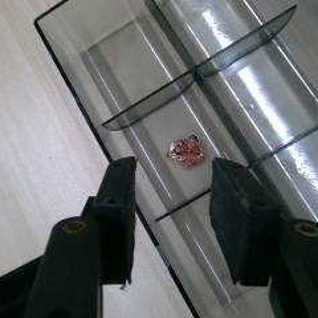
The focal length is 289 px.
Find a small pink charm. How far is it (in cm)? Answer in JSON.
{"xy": [186, 150], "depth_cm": 17.3}
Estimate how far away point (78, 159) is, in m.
0.186
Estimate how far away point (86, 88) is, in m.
0.190
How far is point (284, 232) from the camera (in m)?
0.068
